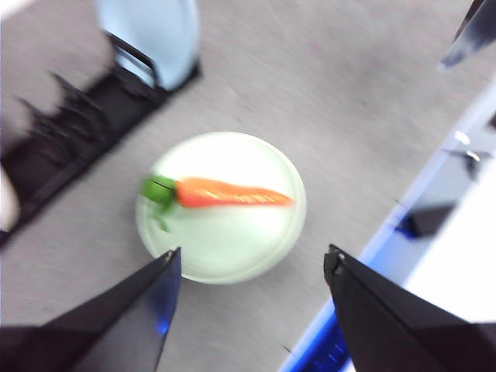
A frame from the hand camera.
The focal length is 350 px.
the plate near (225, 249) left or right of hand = Left.
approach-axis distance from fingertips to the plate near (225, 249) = 0.255 m.
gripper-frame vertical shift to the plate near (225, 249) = 0.147 m down.
